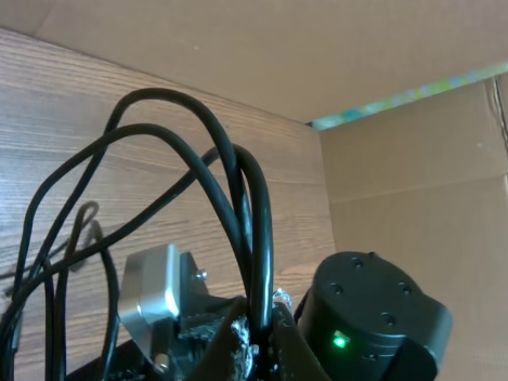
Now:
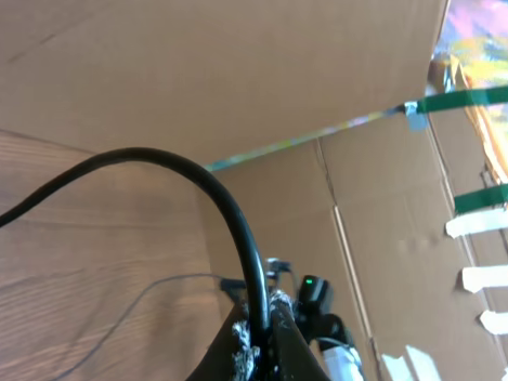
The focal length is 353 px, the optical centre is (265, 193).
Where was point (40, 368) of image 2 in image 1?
hidden
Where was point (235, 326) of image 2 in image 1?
on the gripper
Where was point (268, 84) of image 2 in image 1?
out of view
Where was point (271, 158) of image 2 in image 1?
[420, 106]
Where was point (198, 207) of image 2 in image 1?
[324, 164]
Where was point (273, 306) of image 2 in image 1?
on the gripper
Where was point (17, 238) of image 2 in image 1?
[118, 178]
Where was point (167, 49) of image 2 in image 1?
out of view
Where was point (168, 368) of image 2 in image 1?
hidden
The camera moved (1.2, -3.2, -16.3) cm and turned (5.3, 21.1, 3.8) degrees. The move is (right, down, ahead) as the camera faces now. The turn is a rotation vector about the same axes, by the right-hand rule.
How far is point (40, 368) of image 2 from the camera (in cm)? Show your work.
Same point in image 1: hidden, so can't triangulate
Depth: about 55.5 cm
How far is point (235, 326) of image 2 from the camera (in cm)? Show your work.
Same point in image 1: it moves with the camera, so can't triangulate
Depth: about 7.5 cm
